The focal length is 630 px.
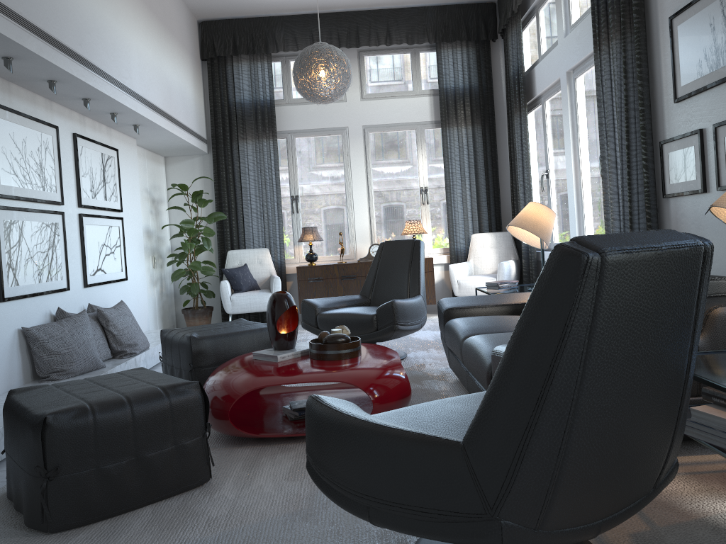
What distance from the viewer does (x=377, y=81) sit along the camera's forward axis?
272 inches

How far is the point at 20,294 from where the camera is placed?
3555 mm

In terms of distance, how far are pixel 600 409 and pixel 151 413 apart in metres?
1.51

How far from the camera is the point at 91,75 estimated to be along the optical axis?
3.84 meters

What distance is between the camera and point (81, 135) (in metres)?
4.50

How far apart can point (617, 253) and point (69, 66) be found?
3.39 m

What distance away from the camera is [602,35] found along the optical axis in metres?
4.05

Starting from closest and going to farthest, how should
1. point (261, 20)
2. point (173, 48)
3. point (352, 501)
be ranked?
point (352, 501), point (173, 48), point (261, 20)

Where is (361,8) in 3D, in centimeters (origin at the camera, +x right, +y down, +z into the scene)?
(-1, -255, 670)

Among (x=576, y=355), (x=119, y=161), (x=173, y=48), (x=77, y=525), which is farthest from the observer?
(x=173, y=48)

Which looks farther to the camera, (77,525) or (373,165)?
(373,165)

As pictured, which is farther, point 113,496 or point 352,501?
point 113,496

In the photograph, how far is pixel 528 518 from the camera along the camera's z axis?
3.91ft

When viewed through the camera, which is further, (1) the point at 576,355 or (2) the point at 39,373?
(2) the point at 39,373

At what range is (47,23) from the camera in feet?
10.9

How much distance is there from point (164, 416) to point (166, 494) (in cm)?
26

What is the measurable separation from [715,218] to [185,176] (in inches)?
208

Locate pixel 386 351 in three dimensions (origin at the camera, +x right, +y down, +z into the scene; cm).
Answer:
(12, 51, 307)

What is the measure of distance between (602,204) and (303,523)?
3613mm

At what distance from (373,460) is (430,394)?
77.2 inches

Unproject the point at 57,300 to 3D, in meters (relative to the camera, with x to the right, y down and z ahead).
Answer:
(-1.95, 0.34, 4.01)

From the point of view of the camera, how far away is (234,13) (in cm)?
659

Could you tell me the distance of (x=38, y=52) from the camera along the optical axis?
319 centimetres
